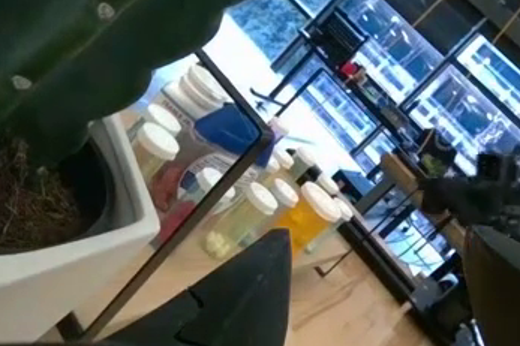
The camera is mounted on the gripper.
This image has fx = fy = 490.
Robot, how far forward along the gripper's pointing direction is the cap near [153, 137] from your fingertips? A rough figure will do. The cap near [153, 137] is 18 centimetres ahead.
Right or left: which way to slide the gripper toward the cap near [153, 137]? My answer: left.
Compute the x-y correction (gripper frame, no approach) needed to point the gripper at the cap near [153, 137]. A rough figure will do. Move the gripper 12 centimetres left and 3 centimetres down.
